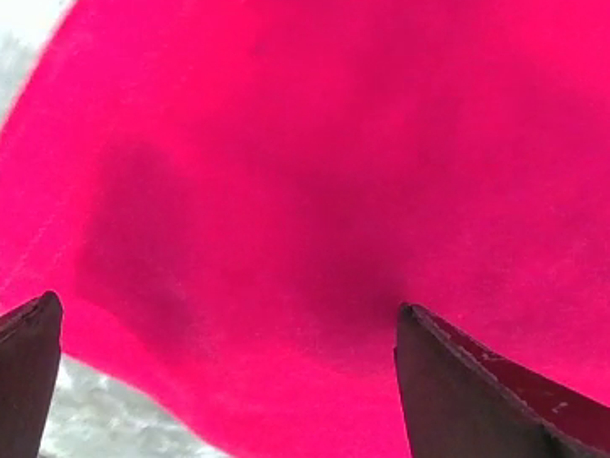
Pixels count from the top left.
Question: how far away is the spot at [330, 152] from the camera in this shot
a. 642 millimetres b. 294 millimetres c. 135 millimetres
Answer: c. 135 millimetres

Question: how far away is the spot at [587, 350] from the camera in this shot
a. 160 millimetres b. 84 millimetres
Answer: a. 160 millimetres

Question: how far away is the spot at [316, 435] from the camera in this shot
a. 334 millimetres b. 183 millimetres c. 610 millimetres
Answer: b. 183 millimetres

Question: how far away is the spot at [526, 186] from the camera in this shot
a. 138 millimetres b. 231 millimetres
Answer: a. 138 millimetres

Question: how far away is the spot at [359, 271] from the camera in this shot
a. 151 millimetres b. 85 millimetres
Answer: a. 151 millimetres

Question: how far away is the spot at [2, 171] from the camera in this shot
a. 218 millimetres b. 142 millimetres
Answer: b. 142 millimetres

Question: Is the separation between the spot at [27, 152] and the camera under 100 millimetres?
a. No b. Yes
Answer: a. No

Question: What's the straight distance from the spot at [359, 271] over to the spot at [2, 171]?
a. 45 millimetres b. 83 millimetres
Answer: b. 83 millimetres

